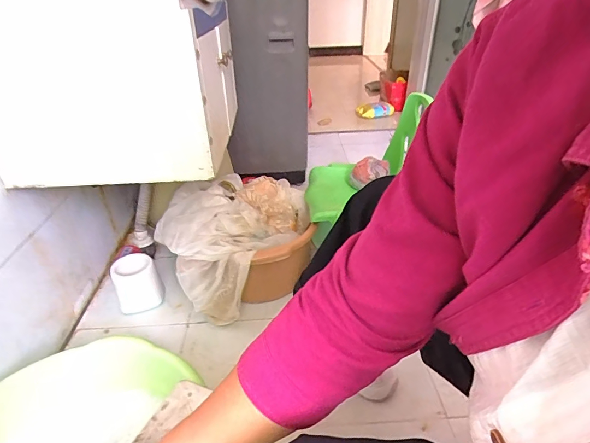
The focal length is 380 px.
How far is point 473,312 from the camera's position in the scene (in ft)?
0.800

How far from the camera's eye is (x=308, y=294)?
0.353 meters

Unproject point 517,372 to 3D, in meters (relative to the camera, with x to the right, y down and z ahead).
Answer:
(0.131, 0.088, 0.220)

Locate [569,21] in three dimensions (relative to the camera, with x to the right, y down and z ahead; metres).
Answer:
(0.116, -0.085, 0.159)

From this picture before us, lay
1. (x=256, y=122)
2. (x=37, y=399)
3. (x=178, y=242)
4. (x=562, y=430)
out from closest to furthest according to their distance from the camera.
(x=562, y=430)
(x=37, y=399)
(x=178, y=242)
(x=256, y=122)

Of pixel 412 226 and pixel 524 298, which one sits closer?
pixel 524 298

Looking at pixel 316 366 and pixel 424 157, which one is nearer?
pixel 424 157

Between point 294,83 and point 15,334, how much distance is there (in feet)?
3.731

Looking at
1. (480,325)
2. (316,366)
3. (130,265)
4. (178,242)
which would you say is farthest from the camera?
(130,265)

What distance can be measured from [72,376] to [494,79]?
0.815 metres

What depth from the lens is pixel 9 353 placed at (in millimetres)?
797

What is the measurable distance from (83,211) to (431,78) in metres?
1.684

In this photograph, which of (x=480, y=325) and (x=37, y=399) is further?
(x=37, y=399)

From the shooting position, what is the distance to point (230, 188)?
3.759 ft

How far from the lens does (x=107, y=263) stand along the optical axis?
3.974 ft

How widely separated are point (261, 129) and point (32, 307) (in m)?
0.895

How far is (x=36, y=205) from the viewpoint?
2.910 feet

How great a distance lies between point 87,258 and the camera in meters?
1.108

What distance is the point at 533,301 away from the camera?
20.6 cm

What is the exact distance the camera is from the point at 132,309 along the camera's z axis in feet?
3.434

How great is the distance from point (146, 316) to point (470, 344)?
960mm

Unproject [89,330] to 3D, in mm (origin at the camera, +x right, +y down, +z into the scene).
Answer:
(-547, 288, 999)
